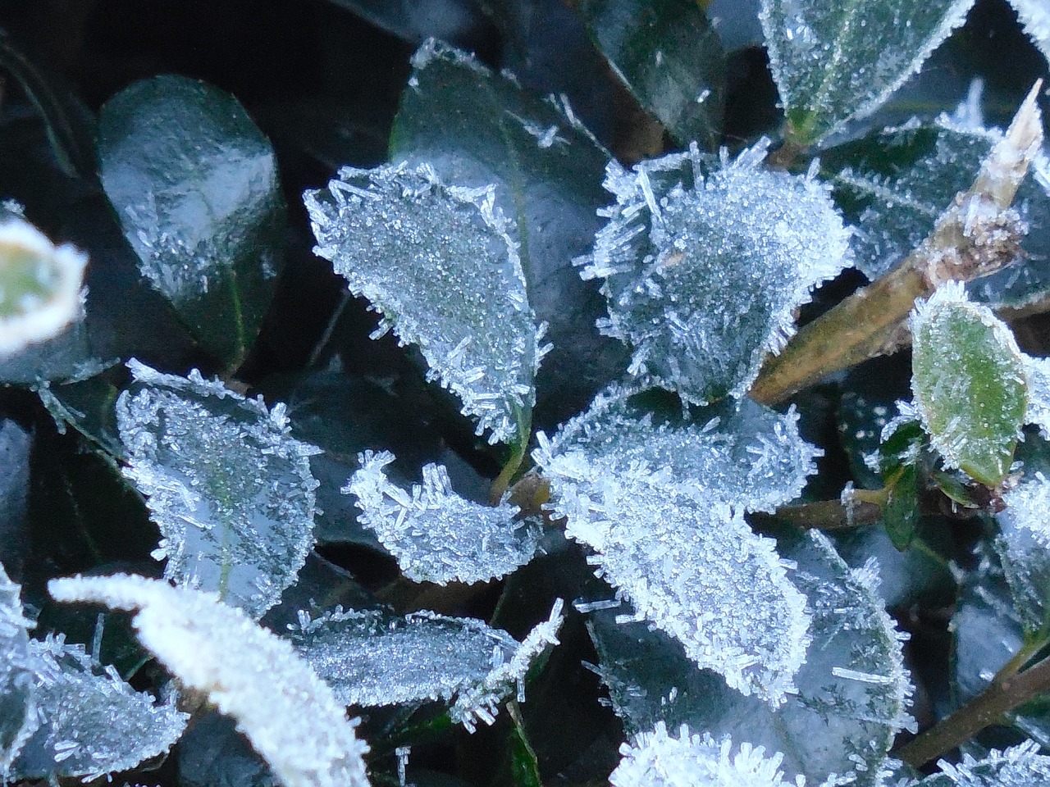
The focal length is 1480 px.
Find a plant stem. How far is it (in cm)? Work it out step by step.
Location: (918, 273)
Edges: (760, 402), (1041, 144)
Size in the image = √((1041 − 760)² + (402 − 144)²) = 381 px
Actual size ≈ 2.6 cm
Distance from the camera = focal length × actual size ÷ size in the image = 1480 × 2.6 ÷ 381 = 10.1 cm
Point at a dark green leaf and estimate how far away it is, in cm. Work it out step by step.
Location: (195, 205)
Edges: (151, 79), (246, 354)
Size in the image = √((246 − 151)² + (354 − 79)²) = 291 px
Actual size ≈ 2.2 cm
Distance from the camera = focal length × actual size ÷ size in the image = 1480 × 2.2 ÷ 291 = 11.2 cm
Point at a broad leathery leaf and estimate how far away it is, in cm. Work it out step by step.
Location: (526, 193)
Edges: (431, 39), (604, 382)
Size in the image = √((604 − 431)² + (382 − 39)²) = 384 px
Actual size ≈ 2.9 cm
Distance from the camera = focal length × actual size ÷ size in the image = 1480 × 2.9 ÷ 384 = 11.2 cm
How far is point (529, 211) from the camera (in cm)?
10.9
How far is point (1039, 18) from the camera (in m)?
0.103
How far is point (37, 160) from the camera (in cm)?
12.4
